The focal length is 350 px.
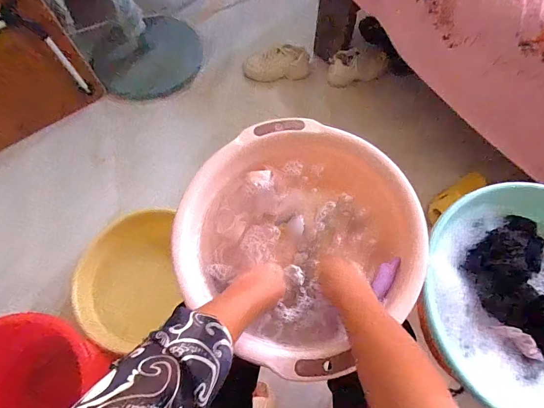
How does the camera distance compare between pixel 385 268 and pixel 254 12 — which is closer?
pixel 385 268

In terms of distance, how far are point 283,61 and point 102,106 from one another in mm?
663

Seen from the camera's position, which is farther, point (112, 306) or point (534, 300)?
point (112, 306)

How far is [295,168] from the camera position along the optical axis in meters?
0.604

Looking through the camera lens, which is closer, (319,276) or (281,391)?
(319,276)

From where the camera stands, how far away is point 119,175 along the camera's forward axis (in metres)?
1.296

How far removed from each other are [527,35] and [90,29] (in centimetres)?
137.0

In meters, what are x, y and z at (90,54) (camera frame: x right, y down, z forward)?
(-0.639, -0.529, 1.307)

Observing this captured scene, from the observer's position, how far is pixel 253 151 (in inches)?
22.99

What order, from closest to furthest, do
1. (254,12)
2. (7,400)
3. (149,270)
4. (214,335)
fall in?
(214,335) → (7,400) → (149,270) → (254,12)

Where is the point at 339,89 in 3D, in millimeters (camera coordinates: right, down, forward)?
(261, -436, 1333)

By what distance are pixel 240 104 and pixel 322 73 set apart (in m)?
0.348

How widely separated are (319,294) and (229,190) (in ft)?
0.742

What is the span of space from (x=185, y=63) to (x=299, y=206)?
3.526 ft

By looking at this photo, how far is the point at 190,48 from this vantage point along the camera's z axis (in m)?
1.430

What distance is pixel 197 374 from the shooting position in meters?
0.334

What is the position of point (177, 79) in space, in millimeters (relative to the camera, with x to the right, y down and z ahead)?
(-369, -491, 1425)

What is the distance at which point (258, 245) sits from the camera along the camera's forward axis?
0.557 metres

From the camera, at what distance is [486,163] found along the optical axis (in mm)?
1062

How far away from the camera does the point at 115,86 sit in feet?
4.325

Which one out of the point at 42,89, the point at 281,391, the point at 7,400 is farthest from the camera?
the point at 42,89

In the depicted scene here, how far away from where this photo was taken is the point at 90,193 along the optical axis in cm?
126.2

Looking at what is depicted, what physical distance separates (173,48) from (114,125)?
0.371m
